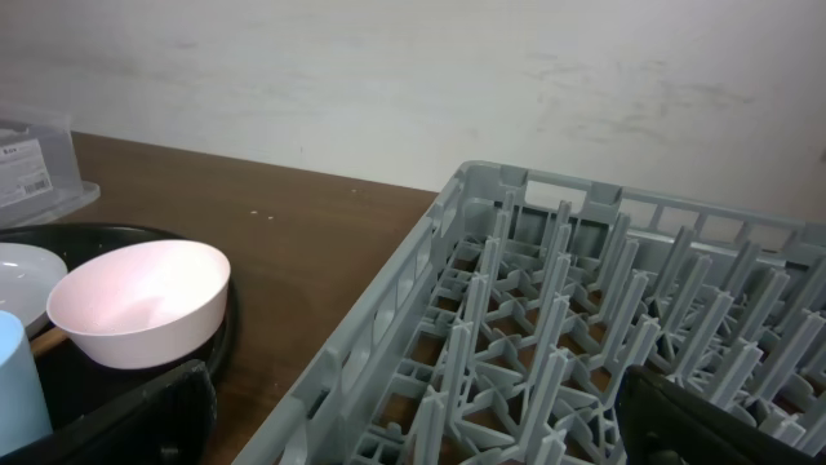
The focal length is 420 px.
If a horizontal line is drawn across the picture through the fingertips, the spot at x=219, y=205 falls above it.
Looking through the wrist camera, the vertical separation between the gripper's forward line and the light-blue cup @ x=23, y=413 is 10.4 cm down.
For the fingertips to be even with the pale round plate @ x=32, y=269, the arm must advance 25.6 cm.
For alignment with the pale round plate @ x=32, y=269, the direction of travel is left.
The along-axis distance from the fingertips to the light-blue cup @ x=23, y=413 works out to 8.3 cm.
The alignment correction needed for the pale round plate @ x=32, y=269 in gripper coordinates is 34.6 cm left and 11.8 cm down.
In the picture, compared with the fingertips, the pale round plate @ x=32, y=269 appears higher.
